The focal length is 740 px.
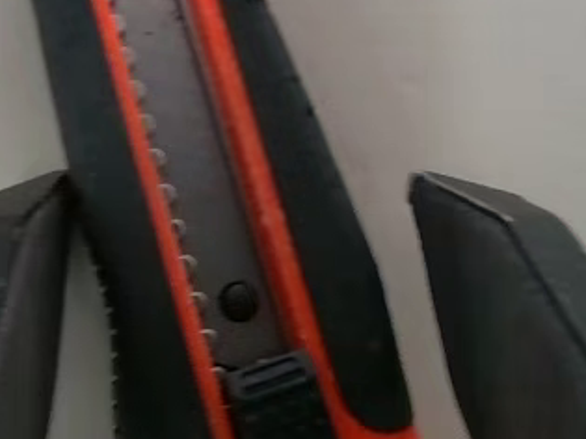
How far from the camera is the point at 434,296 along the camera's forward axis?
0.334 feet

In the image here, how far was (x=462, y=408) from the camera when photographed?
0.092 meters

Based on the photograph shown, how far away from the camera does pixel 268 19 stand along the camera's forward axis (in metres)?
0.099

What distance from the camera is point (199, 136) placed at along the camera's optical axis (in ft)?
0.315

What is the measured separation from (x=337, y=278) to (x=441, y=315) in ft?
0.054

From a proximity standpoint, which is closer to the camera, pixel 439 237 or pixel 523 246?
pixel 523 246

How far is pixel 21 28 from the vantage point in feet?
0.326

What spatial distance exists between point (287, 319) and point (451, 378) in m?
0.022

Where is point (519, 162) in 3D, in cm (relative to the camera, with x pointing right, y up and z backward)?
(3.4, 0.9, -11.8)

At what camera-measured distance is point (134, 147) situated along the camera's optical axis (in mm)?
91

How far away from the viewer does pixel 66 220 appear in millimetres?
95

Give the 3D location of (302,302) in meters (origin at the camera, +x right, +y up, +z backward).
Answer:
(0.001, -0.010, -0.090)

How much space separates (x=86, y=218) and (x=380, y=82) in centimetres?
5.0

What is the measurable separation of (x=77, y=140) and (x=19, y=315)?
3.0cm

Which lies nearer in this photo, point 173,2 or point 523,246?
point 523,246

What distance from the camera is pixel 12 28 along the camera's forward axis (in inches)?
3.90

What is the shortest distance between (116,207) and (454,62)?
0.197ft

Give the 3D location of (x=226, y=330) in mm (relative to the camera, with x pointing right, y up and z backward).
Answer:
(-8, -13, -90)

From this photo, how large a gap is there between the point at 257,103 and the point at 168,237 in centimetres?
2.1

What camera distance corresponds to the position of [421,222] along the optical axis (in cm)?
10.5
